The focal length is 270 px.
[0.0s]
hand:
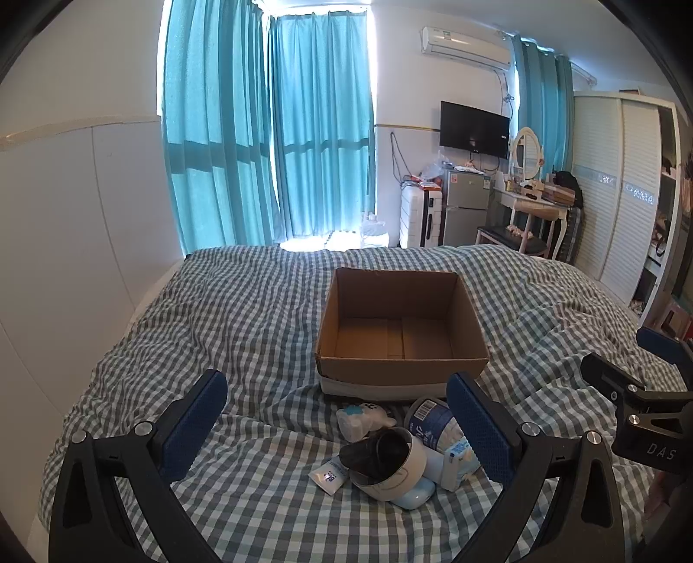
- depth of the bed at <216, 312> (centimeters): 50
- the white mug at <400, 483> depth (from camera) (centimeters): 20
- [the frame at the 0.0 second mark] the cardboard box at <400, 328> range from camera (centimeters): 47
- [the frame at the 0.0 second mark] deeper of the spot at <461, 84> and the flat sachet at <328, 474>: spot at <461, 84>
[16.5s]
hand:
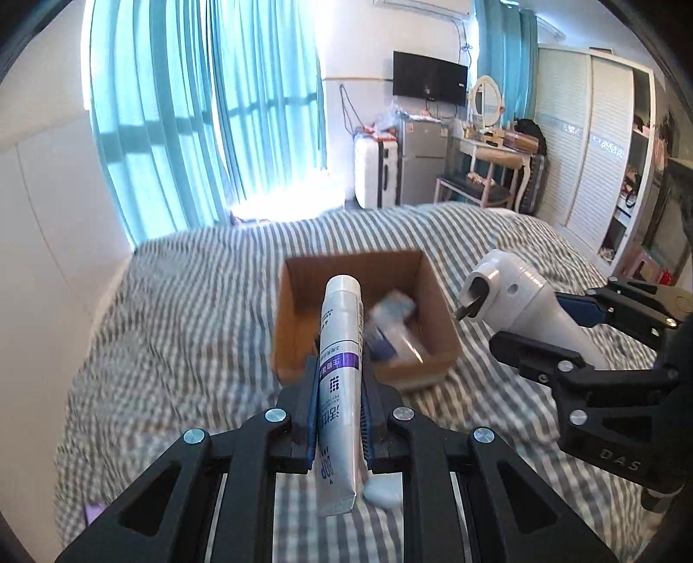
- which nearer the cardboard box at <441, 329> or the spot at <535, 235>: cardboard box at <441, 329>
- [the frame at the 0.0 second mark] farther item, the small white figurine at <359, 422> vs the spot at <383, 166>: spot at <383, 166>
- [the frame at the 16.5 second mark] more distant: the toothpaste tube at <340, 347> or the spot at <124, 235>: spot at <124, 235>
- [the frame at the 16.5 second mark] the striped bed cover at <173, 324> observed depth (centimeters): 42
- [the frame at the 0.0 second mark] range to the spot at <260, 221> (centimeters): 185
